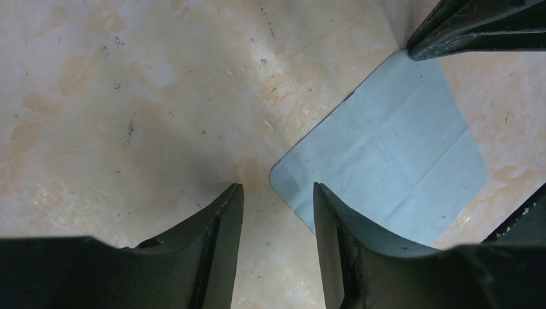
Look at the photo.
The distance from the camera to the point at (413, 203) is 201 mm.
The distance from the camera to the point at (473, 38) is 140 mm.
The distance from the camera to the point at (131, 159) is 133 mm.
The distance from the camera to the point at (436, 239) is 217 mm.
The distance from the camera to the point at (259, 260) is 167 mm.
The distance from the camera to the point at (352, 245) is 72 mm.
